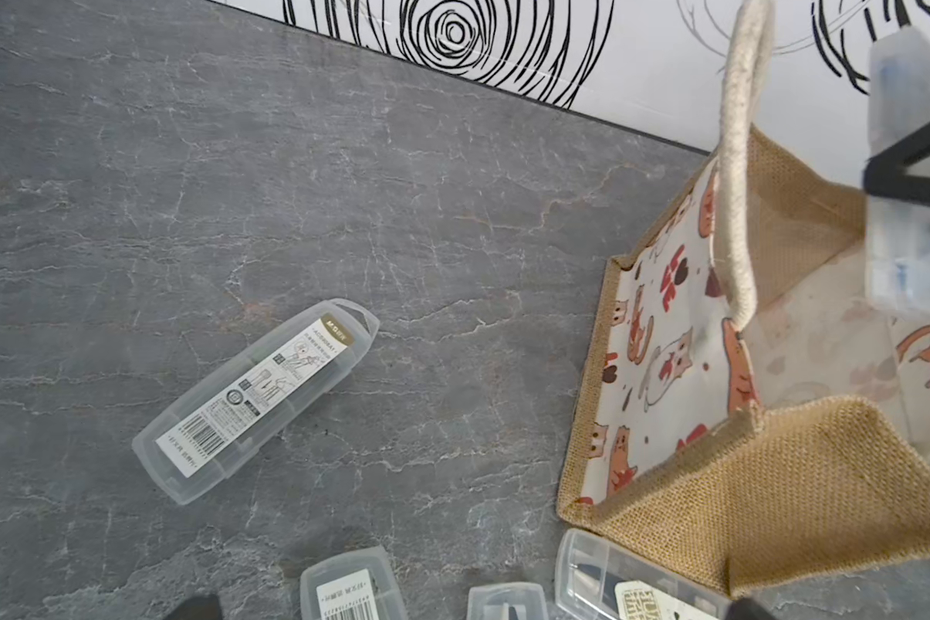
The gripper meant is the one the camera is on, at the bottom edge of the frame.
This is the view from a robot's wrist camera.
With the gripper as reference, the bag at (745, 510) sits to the right.
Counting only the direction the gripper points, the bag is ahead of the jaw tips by 155 mm.
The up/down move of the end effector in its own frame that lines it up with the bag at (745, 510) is 136 mm down.
